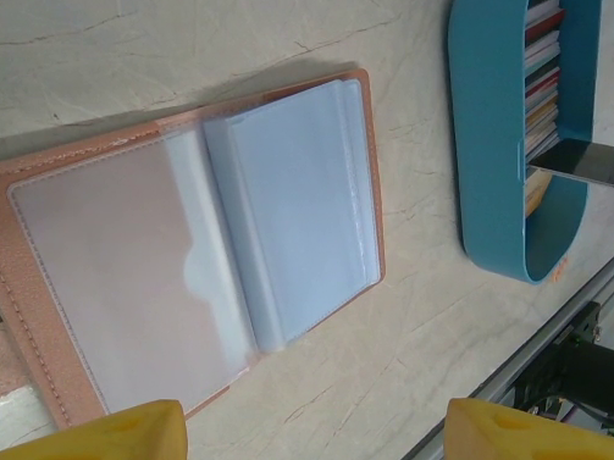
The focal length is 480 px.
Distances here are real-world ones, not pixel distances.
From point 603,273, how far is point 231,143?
1.900 ft

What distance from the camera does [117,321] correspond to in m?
0.151

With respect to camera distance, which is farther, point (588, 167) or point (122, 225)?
point (588, 167)

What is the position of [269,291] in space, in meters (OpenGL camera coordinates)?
(-0.014, -0.024, -0.184)

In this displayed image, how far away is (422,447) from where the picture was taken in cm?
33.1

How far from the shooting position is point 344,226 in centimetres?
20.6

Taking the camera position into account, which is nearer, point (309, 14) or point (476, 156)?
point (309, 14)

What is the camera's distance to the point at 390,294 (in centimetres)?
26.3

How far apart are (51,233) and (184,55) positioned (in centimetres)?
6.9

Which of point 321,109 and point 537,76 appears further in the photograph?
point 537,76

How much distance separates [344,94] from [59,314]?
5.09 inches

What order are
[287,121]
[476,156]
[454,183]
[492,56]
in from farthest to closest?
[454,183], [476,156], [492,56], [287,121]

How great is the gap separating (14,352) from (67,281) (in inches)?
0.97

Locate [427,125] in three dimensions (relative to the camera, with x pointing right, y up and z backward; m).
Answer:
(0.064, 0.055, -0.255)

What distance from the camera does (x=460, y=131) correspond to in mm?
258

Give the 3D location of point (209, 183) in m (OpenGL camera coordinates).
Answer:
(-0.034, 0.016, -0.167)

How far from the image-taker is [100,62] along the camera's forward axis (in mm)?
138

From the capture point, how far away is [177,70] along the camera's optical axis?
15.4cm

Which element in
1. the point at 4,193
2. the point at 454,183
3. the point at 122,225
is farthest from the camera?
the point at 454,183

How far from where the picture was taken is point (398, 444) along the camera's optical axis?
305mm

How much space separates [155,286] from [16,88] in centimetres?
6.9

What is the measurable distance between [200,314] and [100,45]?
9.1 centimetres

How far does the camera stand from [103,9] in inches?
5.35
